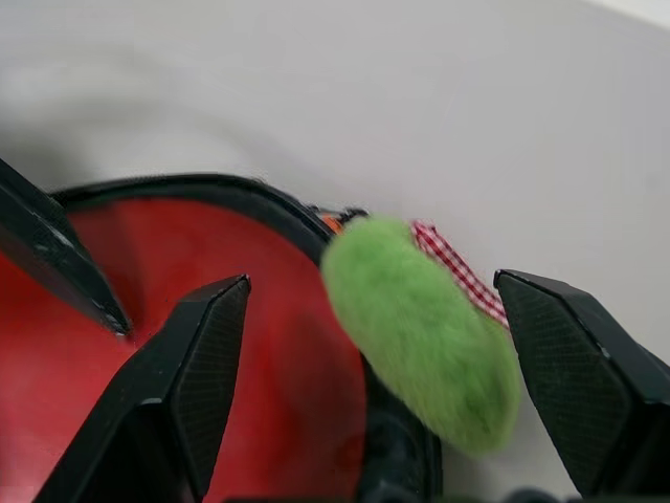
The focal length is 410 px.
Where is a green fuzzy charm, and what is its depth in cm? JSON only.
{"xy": [445, 358], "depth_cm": 9.6}
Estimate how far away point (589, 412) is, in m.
0.07
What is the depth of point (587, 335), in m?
0.07
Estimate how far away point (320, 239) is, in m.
0.14
